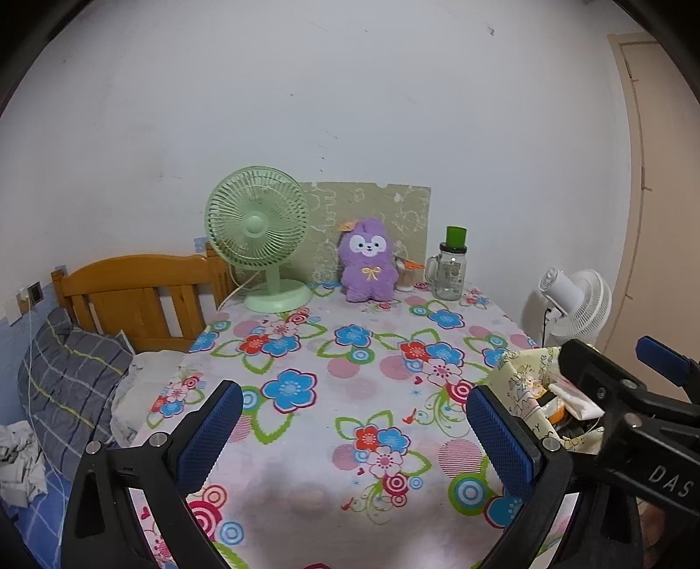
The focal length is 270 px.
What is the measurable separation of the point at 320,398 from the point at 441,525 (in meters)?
0.238

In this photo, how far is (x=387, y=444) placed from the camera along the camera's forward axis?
0.963 ft

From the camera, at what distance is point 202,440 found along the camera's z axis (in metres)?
0.073

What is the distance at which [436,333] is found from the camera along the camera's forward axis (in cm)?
52.6

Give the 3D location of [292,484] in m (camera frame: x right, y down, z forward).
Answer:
(-0.066, 0.193, 0.241)

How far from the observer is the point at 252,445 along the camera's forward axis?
0.284 meters

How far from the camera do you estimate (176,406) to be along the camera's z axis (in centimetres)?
32.2

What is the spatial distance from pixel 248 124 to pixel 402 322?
2.147 ft

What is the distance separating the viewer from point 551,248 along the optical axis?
0.784m

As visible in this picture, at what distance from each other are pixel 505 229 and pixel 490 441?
85.2 cm

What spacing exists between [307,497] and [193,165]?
81.3 cm

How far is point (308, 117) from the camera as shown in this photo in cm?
57.9

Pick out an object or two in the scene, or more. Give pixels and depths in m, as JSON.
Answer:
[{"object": "bench", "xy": [350, 372], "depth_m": 0.420}]

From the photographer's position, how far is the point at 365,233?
2.213 feet

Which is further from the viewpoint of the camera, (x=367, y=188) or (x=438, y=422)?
(x=367, y=188)

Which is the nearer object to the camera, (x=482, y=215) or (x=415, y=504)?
(x=415, y=504)

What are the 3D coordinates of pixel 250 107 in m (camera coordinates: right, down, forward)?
(-0.279, -0.538, 0.544)

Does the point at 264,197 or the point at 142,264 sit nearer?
the point at 264,197
